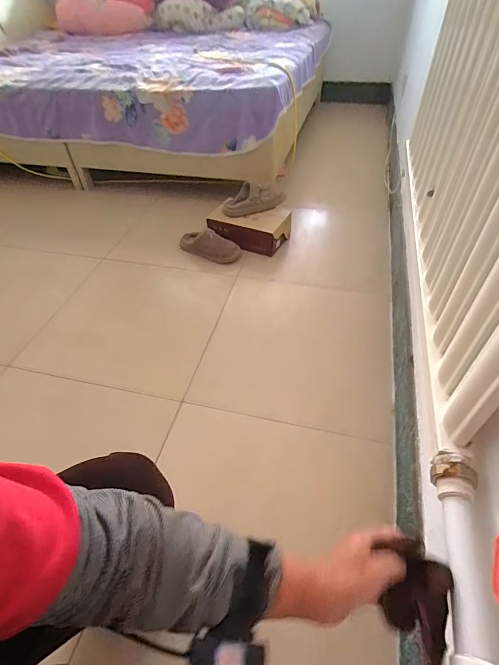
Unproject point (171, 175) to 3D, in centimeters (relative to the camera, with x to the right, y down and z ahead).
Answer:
(-39.2, -78.8, 181.4)

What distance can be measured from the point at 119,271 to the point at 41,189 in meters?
0.98

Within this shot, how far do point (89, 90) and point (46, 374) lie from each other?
128.3 cm

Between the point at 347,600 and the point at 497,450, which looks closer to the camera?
the point at 347,600

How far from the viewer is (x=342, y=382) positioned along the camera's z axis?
113.9 cm

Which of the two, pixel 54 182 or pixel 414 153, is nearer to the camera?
pixel 414 153

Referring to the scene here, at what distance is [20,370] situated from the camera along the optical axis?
1144 mm

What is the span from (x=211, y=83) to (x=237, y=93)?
10.9 centimetres

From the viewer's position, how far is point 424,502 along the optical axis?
2.237ft

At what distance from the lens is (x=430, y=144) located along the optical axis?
4.775ft

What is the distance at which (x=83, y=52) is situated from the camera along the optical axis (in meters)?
1.92

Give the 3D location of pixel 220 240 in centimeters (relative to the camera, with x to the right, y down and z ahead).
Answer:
(-12.1, -38.1, 149.7)

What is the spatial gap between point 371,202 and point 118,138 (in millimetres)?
1276

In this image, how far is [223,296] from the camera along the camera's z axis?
134.0 centimetres

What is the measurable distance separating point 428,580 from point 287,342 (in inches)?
34.17

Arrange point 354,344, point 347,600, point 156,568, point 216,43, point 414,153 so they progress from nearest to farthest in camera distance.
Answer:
point 156,568 < point 347,600 < point 354,344 < point 414,153 < point 216,43

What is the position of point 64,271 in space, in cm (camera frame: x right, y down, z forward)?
(-83.0, -27.4, 161.7)

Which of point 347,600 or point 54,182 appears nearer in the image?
point 347,600

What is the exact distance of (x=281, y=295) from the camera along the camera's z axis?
4.434 ft

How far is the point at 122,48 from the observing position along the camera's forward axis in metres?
1.72

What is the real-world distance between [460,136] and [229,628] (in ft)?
5.71

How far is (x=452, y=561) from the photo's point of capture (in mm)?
423

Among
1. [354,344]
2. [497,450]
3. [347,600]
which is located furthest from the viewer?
[354,344]
